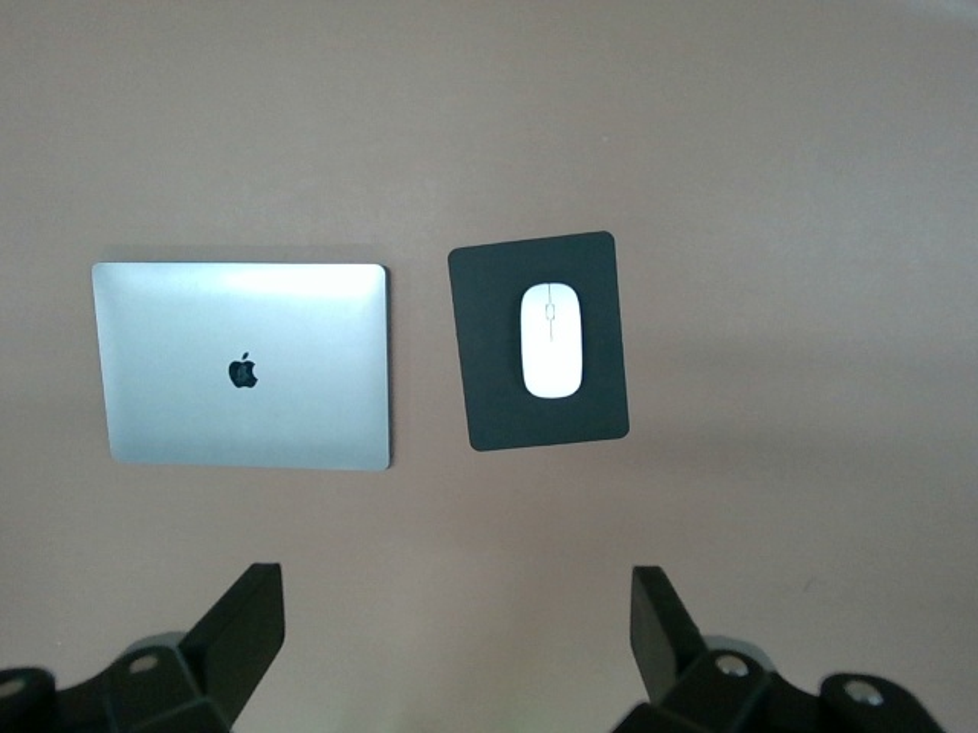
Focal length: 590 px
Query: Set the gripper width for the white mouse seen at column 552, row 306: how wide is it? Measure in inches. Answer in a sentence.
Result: For the white mouse seen at column 552, row 306, the width is 2.3 in.
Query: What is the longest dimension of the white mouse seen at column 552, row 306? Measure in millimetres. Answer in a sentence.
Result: The actual length of the white mouse seen at column 552, row 306 is close to 112 mm.
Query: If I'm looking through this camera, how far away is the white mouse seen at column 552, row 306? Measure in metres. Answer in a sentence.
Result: In camera coordinates, the white mouse seen at column 552, row 306 has a depth of 0.571 m.
